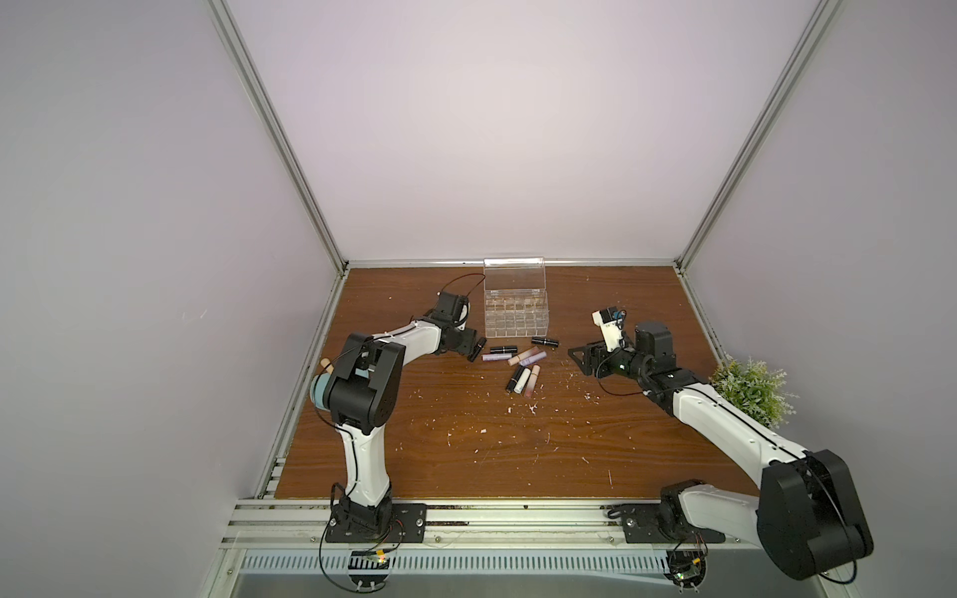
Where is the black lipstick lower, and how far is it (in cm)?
(518, 369), 97.1 cm
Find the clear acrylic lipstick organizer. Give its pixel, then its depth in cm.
(515, 297), 109.3 cm
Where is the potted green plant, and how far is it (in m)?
(757, 388), 0.747 m
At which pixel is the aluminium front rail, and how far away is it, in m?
(453, 524), 0.760 m
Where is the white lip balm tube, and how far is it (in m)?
(524, 375), 0.954 m
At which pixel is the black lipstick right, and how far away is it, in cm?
(536, 339), 103.5 cm
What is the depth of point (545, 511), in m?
0.773
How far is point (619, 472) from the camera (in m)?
0.816
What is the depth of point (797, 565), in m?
0.404
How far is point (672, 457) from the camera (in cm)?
83.7
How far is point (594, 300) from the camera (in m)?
1.141
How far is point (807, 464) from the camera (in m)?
0.440
